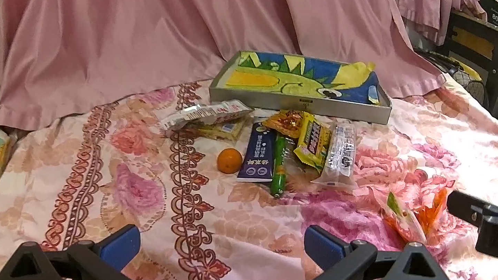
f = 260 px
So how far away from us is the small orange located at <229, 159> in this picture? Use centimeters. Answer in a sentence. The camera's distance to the small orange located at <229, 159> comes out to 33.5 cm.
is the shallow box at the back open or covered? it's open at the top.
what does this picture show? a small orange fruit, some colourful packets and a shallow grey-edged box sit on a floral cloth, with gripper parts at the bottom of the view.
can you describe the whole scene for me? a surface covered in a pink and white floral cloth has a small group of packets and a round orange fruit in the middle, with a shallow box with a blue and yellow inside just behind them. pink fabric hangs in folds across the back. black gripper parts with blue pads poke in at the bottom.
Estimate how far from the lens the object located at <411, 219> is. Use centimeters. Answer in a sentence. Seen from the camera, the object located at <411, 219> lies at a depth of 22.3 cm.
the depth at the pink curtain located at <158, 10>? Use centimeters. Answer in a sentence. Measured from the camera, the pink curtain located at <158, 10> is 59.0 cm away.
